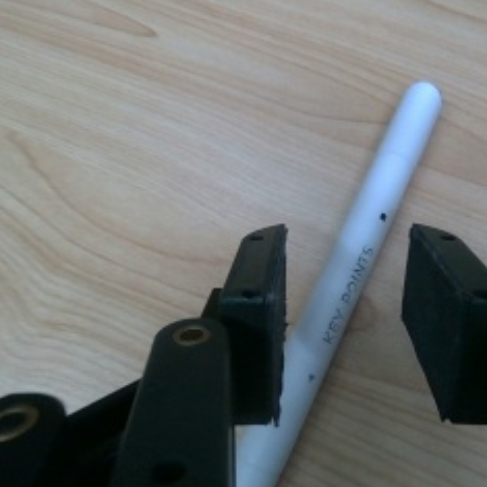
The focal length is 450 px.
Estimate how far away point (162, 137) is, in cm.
15.2
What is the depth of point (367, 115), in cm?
14.9
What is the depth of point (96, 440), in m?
0.062
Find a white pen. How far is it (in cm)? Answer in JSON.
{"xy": [264, 446], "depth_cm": 10.9}
